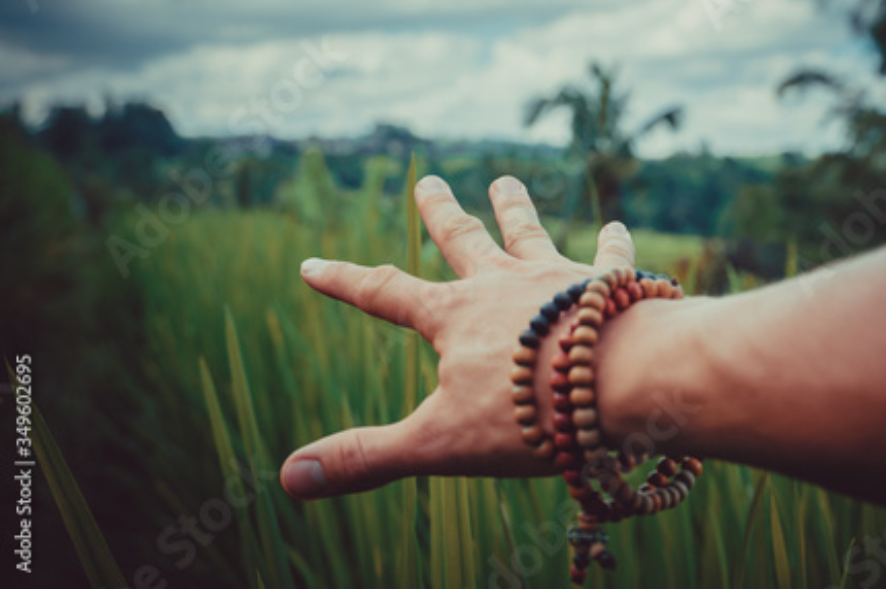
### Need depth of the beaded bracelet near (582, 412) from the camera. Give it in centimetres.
37.1

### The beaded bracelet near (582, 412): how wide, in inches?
3.0

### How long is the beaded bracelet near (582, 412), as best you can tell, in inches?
4.7

